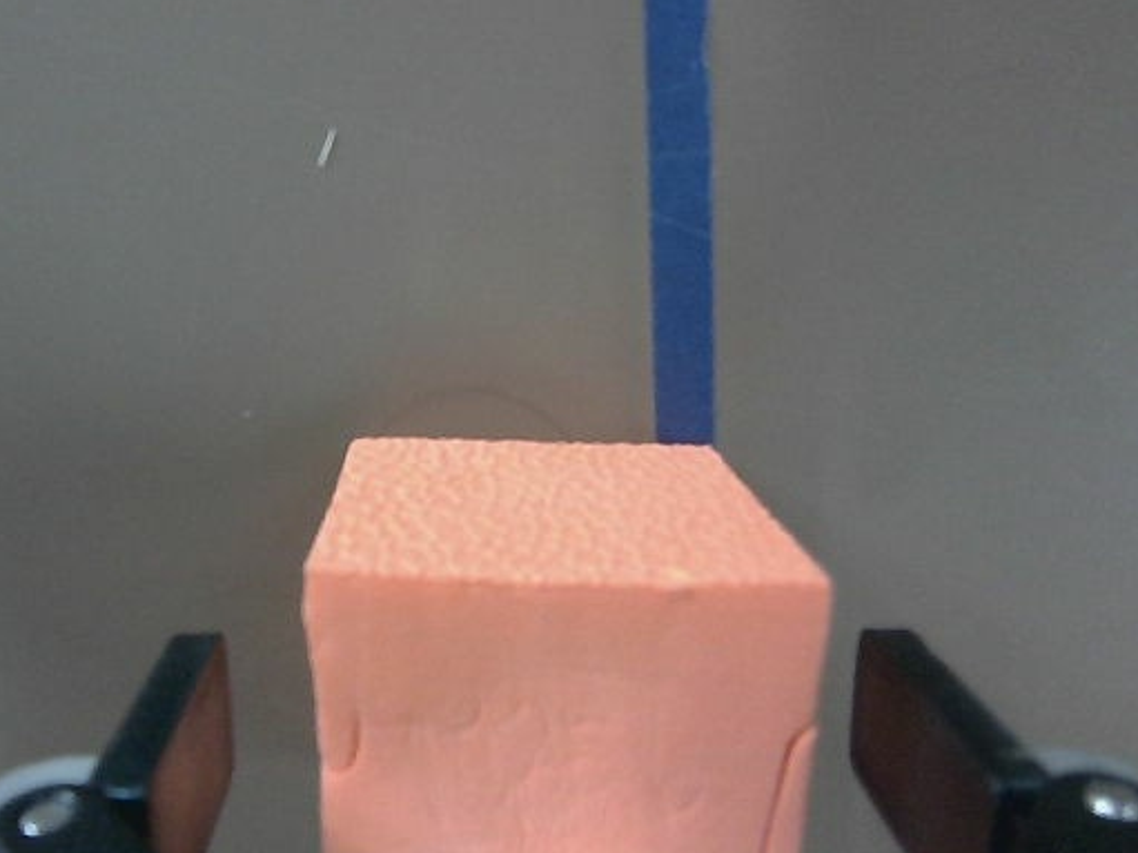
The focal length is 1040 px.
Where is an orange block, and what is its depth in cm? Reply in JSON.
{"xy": [566, 638], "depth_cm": 11.4}
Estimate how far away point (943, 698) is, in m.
0.123
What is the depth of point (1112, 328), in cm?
16.9
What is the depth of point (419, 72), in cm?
15.9
